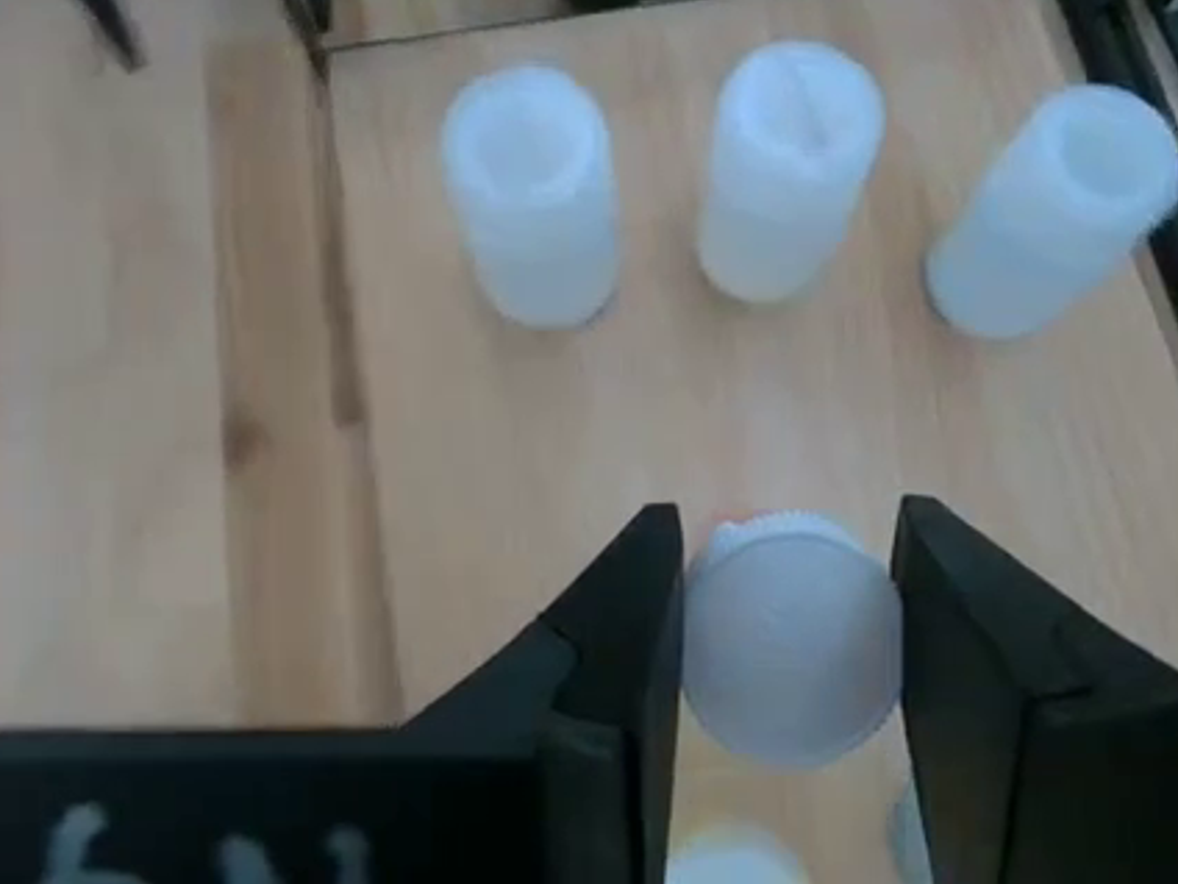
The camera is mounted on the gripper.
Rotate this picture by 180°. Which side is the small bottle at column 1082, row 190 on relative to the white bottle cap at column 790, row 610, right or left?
left
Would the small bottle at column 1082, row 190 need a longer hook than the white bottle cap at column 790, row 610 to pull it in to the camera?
yes
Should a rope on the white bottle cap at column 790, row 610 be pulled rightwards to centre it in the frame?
no
